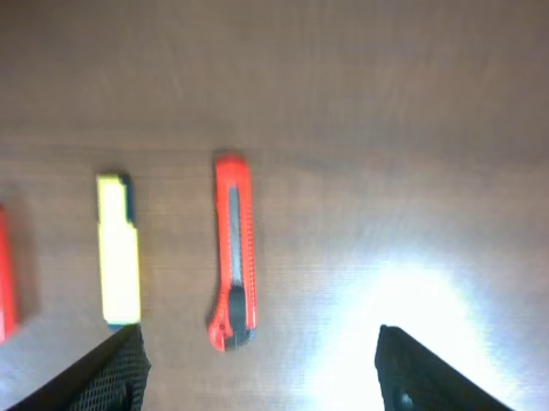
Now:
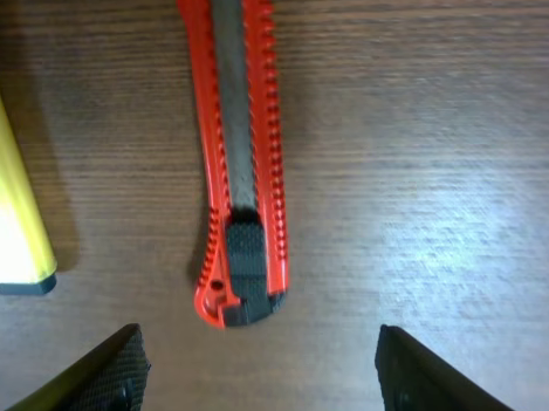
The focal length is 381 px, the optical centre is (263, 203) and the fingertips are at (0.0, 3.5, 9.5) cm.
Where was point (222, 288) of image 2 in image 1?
[224, 328]
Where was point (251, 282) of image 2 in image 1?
[238, 322]
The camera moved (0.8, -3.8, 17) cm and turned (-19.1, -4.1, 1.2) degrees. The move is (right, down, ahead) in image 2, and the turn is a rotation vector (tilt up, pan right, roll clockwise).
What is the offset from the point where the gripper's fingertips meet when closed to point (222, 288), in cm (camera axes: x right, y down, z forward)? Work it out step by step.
In image 1: (224, 328)
Lens distortion: small
With the camera's turn undone = (224, 328) rotated by (19.1, 4.1, -1.2) degrees = (254, 197)
Parallax in y = 197 - 288 = -91 px
Pixels from centre = 197 - 203 = -6 px
Depth = (focal length * move down - pixels from centre * move ahead) / parallax = (381 * (-3.8) - (-6) * 17) / (-91) = (-1447.8 - (-102)) / (-91) = -1345.8 / (-91) = 14.8 cm
Right of the camera = (x - centre x) * depth / focal length = (222 - 263) * 14.8 / 381 = -1.6 cm
Down from the camera = (y - centre y) * depth / focal length = (288 - 203) * 14.8 / 381 = 3.3 cm
Offset = (right, down, depth) - fingertips = (-1.6, 3.3, 14.8) - (0.0, 3.5, 9.5) = (-1.6, -0.2, 5.3) cm
Between the fingers? no
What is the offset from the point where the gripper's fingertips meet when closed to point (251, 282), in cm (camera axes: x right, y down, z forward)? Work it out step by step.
In image 1: (238, 322)
Lens distortion: small
With the camera's turn undone = (238, 322) rotated by (19.1, 4.1, -1.2) degrees = (267, 191)
Parallax in y = 191 - 282 = -91 px
Pixels from centre = 191 - 203 = -12 px
Depth = (focal length * move down - pixels from centre * move ahead) / parallax = (381 * (-3.8) - (-12) * 17) / (-91) = (-1447.8 - (-204)) / (-91) = -1243.8 / (-91) = 13.7 cm
Right of the camera = (x - centre x) * depth / focal length = (251 - 263) * 13.7 / 381 = -0.4 cm
Down from the camera = (y - centre y) * depth / focal length = (282 - 203) * 13.7 / 381 = 2.8 cm
Offset = (right, down, depth) - fingertips = (-0.4, 2.8, 13.7) - (0.0, 3.5, 9.5) = (-0.4, -0.7, 4.2) cm
Between the fingers? no
